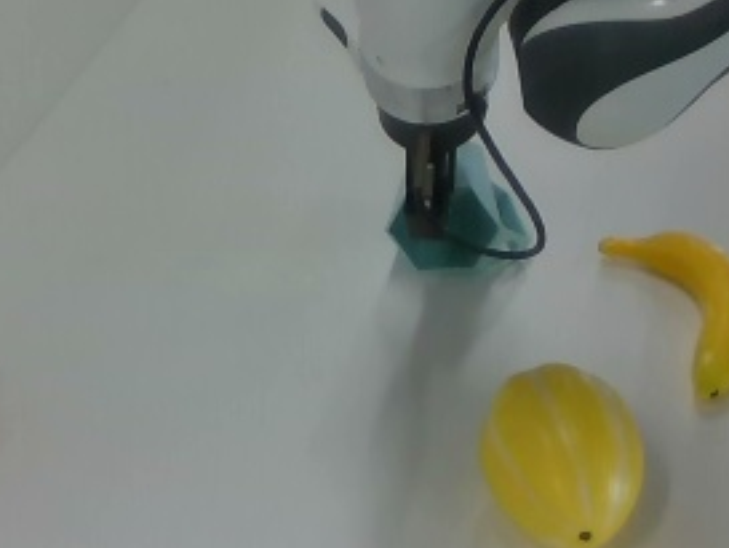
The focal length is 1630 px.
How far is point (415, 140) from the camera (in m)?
1.085
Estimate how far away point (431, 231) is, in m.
1.152
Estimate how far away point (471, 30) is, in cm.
95.6
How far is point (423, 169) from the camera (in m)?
1.116
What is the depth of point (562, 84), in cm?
90.0
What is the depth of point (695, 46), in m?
0.874
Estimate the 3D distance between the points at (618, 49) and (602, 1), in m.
0.033
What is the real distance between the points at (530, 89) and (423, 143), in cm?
16.5
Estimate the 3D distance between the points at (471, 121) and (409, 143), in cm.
4.3
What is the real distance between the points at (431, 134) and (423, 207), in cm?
5.7
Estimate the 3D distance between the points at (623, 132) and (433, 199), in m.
0.211
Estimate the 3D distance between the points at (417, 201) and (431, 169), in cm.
2.5
